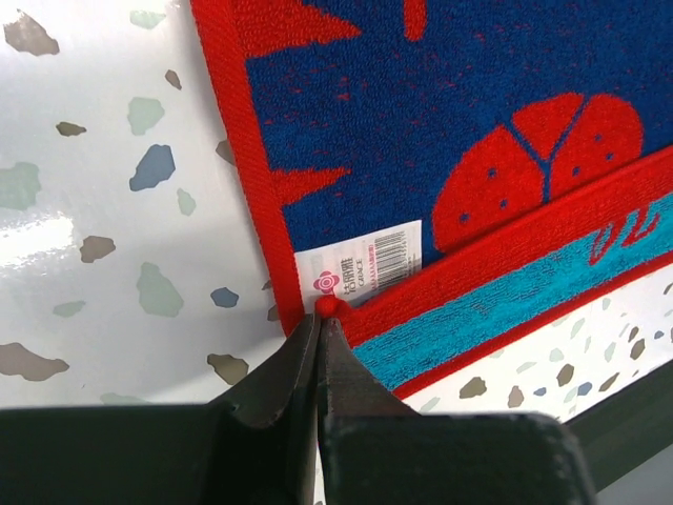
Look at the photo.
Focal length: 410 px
Seen from the camera, the white label at pixel (355, 268) lies at a depth of 15.6 centimeters.
The true length of the white label at pixel (355, 268), not its pixel size, is 5.0 centimeters.
